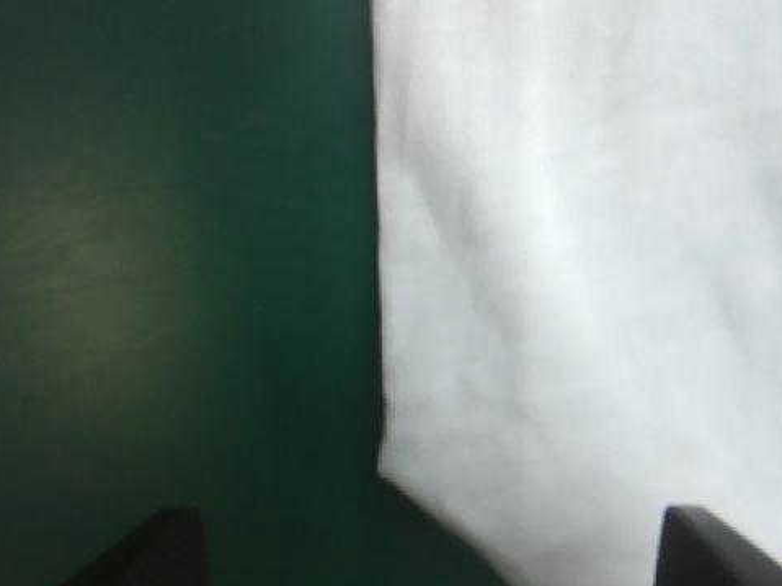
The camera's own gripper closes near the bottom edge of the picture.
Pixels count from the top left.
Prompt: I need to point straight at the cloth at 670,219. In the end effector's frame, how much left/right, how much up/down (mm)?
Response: Right 40 millimetres, then up 44 millimetres.

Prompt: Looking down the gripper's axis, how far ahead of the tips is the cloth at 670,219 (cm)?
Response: 3.7 centimetres.

